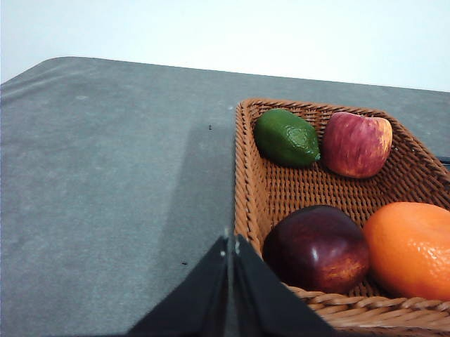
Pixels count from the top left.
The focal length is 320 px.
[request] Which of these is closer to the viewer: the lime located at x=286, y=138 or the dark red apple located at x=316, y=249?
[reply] The dark red apple.
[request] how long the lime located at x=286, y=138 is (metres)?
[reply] 0.082 metres.
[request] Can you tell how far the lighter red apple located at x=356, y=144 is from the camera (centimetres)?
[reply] 32.6 centimetres.
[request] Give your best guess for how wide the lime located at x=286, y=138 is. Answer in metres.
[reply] 0.058 metres.
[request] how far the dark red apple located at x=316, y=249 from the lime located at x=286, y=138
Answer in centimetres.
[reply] 17.0 centimetres.
